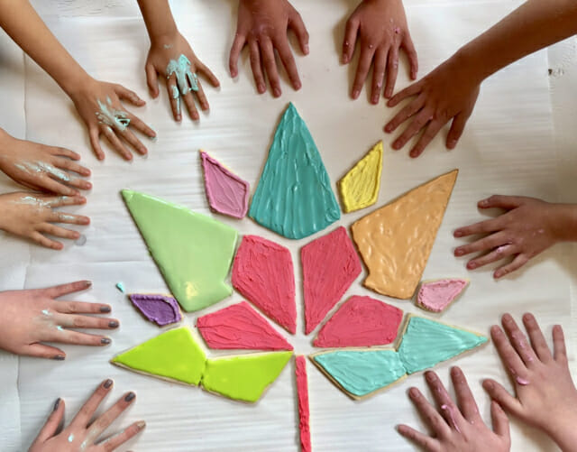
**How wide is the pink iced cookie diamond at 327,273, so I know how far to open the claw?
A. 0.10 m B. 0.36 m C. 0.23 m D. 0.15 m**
A.

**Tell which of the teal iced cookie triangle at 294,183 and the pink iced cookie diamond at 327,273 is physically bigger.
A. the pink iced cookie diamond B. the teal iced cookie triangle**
B.

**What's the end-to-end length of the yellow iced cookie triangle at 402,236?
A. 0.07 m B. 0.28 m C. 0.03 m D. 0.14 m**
B.

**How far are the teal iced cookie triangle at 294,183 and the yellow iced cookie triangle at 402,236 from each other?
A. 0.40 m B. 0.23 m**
B.

